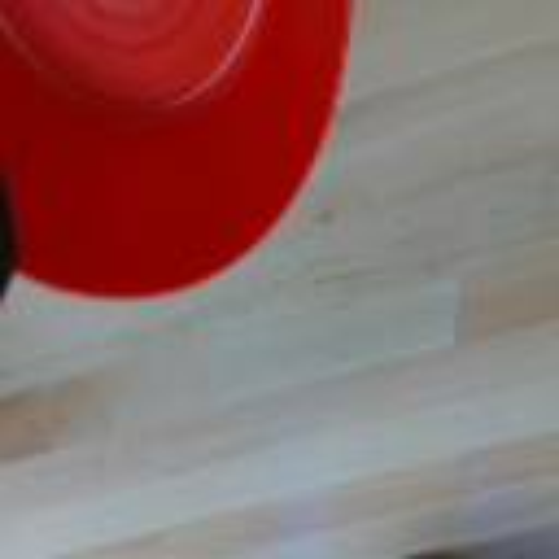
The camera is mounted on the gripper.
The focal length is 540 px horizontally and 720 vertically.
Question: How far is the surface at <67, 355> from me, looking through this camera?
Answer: approx. 25.3 centimetres

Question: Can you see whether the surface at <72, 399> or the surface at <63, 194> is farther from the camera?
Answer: the surface at <72, 399>

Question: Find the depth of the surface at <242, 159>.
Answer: approx. 17.5 centimetres

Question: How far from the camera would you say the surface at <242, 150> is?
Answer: approx. 17.5 centimetres

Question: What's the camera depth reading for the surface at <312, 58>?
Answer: approx. 16.1 centimetres

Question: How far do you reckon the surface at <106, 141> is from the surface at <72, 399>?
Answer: approx. 12.5 centimetres

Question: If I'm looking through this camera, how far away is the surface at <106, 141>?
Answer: approx. 18.2 centimetres

